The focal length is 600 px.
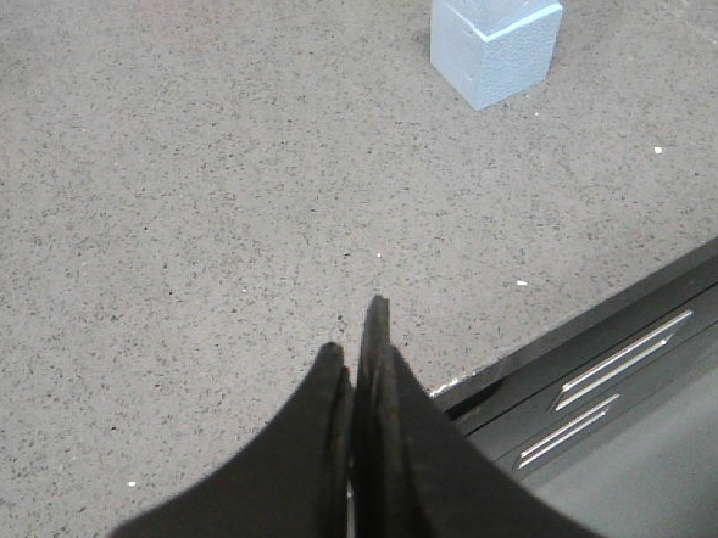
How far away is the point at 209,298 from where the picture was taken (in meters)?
0.347

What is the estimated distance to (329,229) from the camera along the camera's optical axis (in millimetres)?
366

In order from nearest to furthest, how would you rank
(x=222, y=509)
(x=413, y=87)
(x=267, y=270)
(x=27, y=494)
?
1. (x=222, y=509)
2. (x=27, y=494)
3. (x=267, y=270)
4. (x=413, y=87)

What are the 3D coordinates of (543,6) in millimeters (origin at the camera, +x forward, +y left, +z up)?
(369, -115, 164)

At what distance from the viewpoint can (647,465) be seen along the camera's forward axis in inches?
42.01

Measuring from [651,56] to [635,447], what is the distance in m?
0.852

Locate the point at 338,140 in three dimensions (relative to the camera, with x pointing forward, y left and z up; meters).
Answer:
(0.404, 0.014, 0.087)

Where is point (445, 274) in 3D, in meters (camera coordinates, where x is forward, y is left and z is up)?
(0.345, -0.050, -0.003)

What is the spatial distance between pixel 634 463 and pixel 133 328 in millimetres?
1004

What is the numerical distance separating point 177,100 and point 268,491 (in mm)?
414

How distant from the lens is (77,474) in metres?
0.300

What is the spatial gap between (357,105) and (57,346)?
24.4cm

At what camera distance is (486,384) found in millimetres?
333

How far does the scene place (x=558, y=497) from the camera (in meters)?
1.042

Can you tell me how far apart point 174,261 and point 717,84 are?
1.249 feet

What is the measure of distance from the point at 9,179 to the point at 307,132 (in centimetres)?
20.1

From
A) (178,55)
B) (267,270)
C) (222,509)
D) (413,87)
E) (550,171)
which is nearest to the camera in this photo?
(222,509)

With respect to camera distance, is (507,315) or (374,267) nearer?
(507,315)

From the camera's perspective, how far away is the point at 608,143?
38.8 cm

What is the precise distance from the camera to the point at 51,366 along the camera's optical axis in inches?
13.01

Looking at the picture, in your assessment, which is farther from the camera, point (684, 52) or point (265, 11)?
point (265, 11)

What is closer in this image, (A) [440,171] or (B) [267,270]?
(B) [267,270]

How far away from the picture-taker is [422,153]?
393 millimetres
